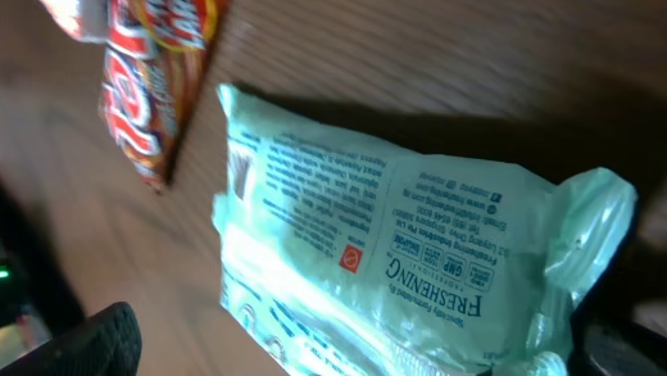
i need the depth for the surface at (66, 308)
Report lengths in m. 0.390
depth of the surface at (400, 321)
Report lengths in m. 0.087
Is the surface at (173, 344) or is the surface at (454, 186) the farther one from the camera? surface at (173, 344)
Is the surface at (191, 135) nearer the camera than the surface at (294, 232) is? nope
From the camera, how far is the surface at (580, 135)? Report lengths in m. 0.082
